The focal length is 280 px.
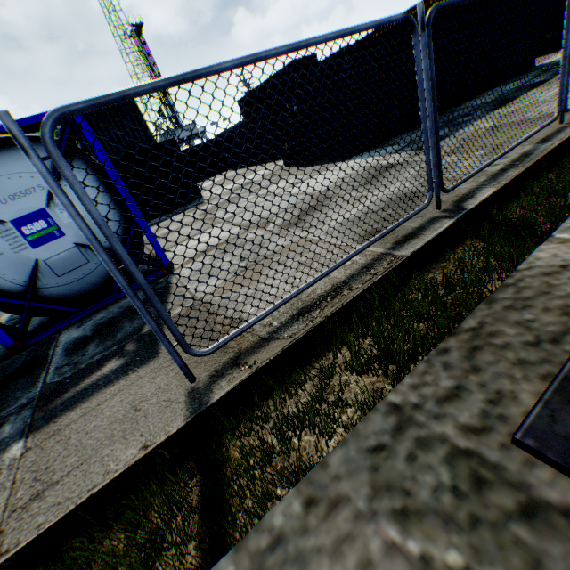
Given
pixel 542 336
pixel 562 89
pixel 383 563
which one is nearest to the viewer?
pixel 383 563

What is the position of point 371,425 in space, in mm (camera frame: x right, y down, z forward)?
(360, 581, 1181)

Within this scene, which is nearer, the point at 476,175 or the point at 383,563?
the point at 383,563

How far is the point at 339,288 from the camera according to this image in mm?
3088

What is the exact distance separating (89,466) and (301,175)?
32.6 ft

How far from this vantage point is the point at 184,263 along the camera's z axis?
5.86m

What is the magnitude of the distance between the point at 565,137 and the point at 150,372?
6964 millimetres

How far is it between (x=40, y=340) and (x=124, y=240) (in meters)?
2.19

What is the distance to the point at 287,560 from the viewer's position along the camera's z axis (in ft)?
2.97

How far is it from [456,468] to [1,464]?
360cm

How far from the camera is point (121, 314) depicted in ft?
15.1

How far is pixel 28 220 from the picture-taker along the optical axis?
14.7 feet

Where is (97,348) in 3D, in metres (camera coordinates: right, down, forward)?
(-2.53, 0.86, 3.85)

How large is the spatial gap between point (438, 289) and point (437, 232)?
95 cm

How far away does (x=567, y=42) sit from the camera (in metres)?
4.68

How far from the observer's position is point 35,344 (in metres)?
4.81

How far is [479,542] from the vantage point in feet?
2.61

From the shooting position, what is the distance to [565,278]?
1490 millimetres

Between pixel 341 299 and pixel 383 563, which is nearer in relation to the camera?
pixel 383 563

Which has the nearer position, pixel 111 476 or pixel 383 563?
pixel 383 563

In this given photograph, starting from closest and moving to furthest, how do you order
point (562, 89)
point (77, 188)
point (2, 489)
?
point (77, 188) → point (2, 489) → point (562, 89)

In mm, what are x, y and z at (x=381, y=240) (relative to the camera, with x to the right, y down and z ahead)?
(1263, -588, 3725)

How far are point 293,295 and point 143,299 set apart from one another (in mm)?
3140
